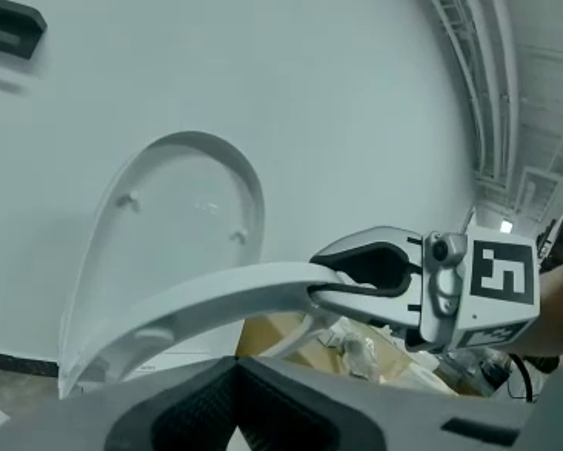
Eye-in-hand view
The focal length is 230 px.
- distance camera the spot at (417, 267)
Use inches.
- Around 8.4 in.
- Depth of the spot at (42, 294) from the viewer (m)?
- Its depth is about 0.446 m.
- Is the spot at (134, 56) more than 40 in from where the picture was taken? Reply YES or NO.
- NO.
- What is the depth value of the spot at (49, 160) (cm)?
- Looks like 39.5 cm.
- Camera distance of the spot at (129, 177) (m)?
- That's 0.339 m.
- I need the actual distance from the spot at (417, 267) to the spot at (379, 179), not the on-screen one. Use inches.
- About 46.4 in, straight-line.
